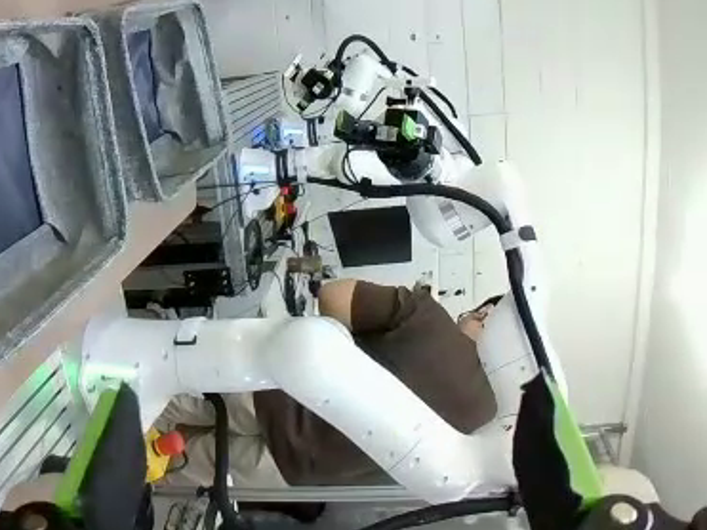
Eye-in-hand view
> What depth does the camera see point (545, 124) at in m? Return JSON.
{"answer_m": 3.61}
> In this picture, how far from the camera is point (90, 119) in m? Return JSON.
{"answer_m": 0.60}
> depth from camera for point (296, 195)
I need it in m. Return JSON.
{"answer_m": 2.53}
